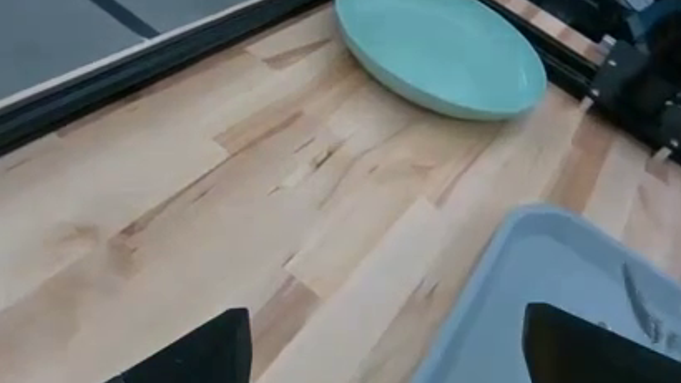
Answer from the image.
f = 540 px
Depth of pixel (92, 32) from the viewer?
[a] 189.1cm
[b] 105.3cm
-> [a] 189.1cm
Q: distance between pixel (636, 297) and pixel (171, 88)?
[a] 22.7cm
[b] 43.6cm
[c] 83.6cm
-> [b] 43.6cm
Which is further off, pixel (359, 62) or pixel (244, 229)?
[a] pixel (244, 229)
[b] pixel (359, 62)
-> [b] pixel (359, 62)
need distance pixel (338, 85) to pixel (359, 62)
[a] 2.0cm
[b] 3.5cm
-> [b] 3.5cm
is pixel (171, 88) behind pixel (338, 85) depth-wise
[a] Yes
[b] No
-> [b] No
So how much further back is pixel (397, 48) than pixel (636, 297), then?
[a] 4.6cm
[b] 15.8cm
[c] 6.9cm
[d] 10.5cm
-> [b] 15.8cm
If I drew a straight line from pixel (92, 32) to pixel (244, 229), how long would it be?
[a] 335.2cm
[b] 626.1cm
[c] 179.5cm
-> [c] 179.5cm
